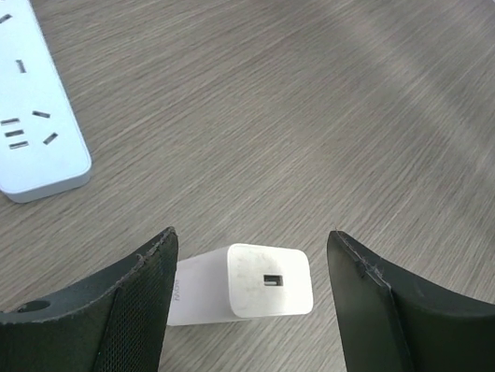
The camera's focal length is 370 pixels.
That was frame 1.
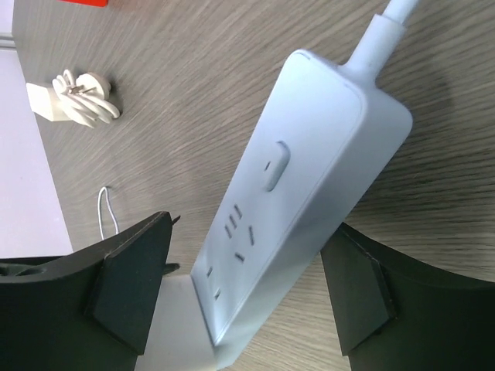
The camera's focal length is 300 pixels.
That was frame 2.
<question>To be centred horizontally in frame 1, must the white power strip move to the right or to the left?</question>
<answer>right</answer>
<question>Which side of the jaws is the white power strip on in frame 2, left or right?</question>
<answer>right</answer>
